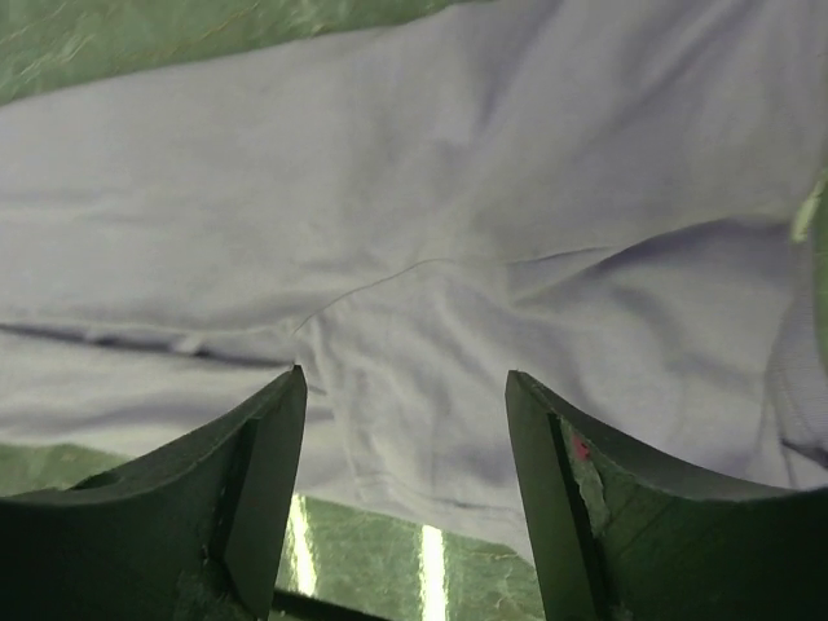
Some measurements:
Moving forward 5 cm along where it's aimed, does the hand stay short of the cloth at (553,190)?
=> yep
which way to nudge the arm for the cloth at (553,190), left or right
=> right
